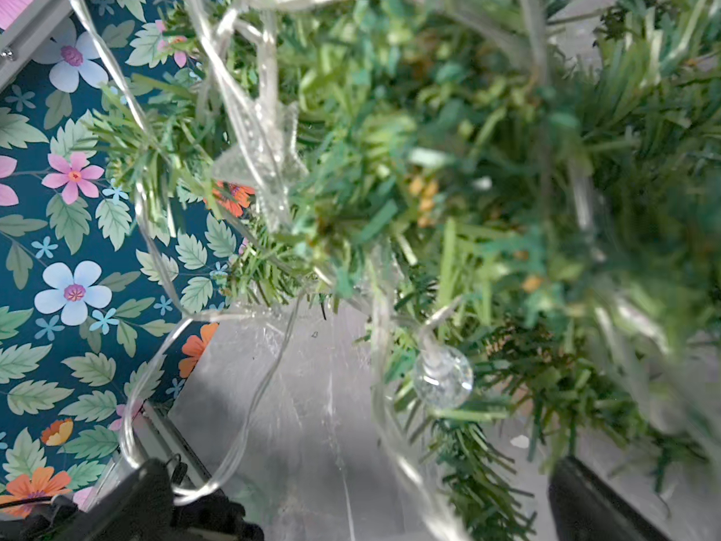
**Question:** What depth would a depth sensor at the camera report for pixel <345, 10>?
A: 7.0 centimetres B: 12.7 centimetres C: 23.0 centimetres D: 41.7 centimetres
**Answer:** A

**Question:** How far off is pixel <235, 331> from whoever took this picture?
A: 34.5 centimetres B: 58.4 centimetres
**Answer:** B

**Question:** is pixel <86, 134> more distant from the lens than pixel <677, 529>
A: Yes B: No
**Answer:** A

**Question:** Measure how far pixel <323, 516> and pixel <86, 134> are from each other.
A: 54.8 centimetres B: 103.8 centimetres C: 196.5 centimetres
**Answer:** A

